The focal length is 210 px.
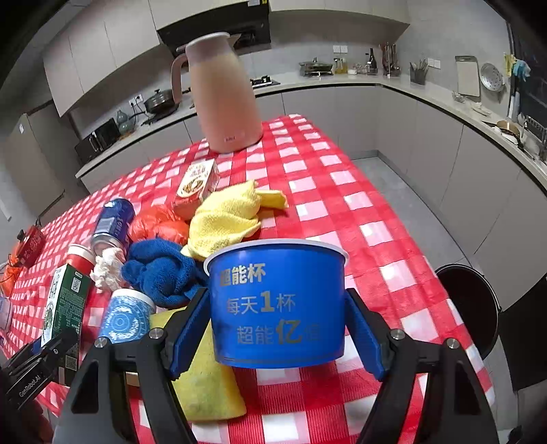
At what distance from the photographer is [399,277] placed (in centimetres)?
17.2

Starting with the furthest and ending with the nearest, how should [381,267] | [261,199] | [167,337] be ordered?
[261,199] → [381,267] → [167,337]

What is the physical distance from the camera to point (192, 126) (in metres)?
1.383

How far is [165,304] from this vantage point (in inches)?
7.01

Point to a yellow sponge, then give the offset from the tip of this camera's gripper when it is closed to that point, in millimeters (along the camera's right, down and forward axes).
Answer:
[202,386], offset (-56, 76, -10)

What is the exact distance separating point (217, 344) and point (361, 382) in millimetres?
117

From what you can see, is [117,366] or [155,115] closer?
[117,366]

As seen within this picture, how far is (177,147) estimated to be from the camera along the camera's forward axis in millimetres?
1478

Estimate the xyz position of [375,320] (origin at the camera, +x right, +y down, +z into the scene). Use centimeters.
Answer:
(4.2, 3.6, 7.7)

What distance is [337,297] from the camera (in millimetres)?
90

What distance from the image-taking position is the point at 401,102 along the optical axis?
3.719ft

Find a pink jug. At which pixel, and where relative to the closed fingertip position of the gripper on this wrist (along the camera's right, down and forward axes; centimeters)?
(226, 96), offset (-9.3, -29.6, 19.2)

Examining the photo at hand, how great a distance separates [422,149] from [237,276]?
5.375 ft

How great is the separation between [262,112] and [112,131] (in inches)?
61.24

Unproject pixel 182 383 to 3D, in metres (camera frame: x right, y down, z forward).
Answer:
(-0.073, 0.115, 0.121)

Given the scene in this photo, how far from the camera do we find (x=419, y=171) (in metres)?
1.277

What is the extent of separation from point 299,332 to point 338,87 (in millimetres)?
1805

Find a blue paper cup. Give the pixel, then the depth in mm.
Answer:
[277, 301], 78 mm

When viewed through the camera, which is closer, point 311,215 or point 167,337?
point 167,337

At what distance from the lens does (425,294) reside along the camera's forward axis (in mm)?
153

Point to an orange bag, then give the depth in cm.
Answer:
(157, 225), 21.9 cm

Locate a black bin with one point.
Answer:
(468, 307)
